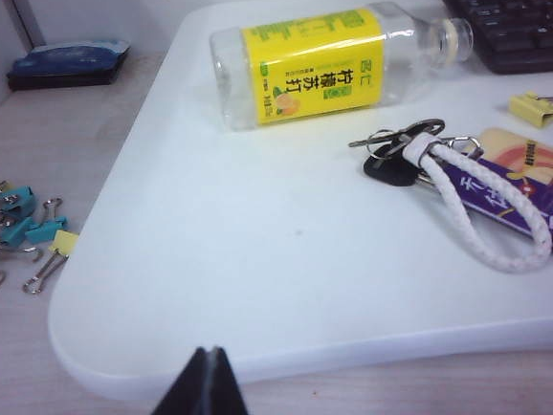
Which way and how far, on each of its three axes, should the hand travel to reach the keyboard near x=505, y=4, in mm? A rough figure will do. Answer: right 206 mm / up 38 mm / forward 312 mm
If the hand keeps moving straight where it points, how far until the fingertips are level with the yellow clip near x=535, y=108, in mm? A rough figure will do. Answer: 189 mm
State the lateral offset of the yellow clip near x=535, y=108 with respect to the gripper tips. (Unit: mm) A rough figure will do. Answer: right 176 mm
